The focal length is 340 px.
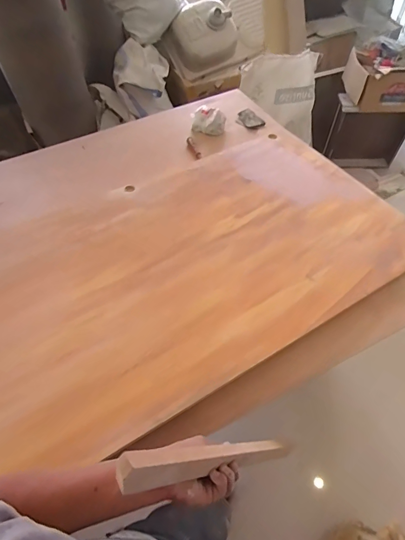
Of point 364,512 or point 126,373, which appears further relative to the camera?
point 364,512

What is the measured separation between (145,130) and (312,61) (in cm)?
84.5

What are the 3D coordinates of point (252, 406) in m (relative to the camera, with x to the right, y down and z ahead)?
(0.108, 0.293, 0.721)

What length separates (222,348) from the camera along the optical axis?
75.6cm

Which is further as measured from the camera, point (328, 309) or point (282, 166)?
point (282, 166)

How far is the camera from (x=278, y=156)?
4.005ft

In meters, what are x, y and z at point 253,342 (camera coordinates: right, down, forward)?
(0.117, 0.165, 0.762)

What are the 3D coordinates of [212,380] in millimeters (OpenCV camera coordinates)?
(21, 236, 715)

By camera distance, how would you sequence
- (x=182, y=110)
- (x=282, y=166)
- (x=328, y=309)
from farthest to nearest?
1. (x=182, y=110)
2. (x=282, y=166)
3. (x=328, y=309)

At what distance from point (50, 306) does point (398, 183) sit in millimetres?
2433

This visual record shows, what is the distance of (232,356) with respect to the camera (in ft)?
2.435

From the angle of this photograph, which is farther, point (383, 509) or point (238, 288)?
point (383, 509)

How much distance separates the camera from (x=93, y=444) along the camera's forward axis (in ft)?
2.053

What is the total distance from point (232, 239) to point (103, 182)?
34.91 inches

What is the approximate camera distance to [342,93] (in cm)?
201.4

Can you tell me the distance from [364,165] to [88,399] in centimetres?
243.0

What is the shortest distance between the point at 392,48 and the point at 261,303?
1.866 meters

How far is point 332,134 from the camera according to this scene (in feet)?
7.311

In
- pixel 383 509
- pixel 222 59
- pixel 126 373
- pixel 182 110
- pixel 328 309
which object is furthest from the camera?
pixel 222 59

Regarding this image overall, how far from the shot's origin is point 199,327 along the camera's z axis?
2.587 ft

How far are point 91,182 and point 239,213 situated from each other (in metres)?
0.858

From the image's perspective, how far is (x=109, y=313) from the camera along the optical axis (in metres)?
0.809

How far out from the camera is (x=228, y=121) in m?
1.348
